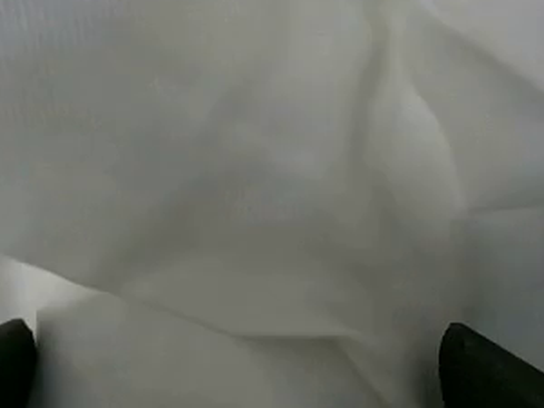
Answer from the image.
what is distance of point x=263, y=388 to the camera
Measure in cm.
13.2 cm

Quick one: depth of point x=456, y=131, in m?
0.130 m

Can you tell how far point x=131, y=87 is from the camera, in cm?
12.3 cm

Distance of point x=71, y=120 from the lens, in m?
0.124 m

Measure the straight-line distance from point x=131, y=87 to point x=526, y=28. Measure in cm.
6.7 cm

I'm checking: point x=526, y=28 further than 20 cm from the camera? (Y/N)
N

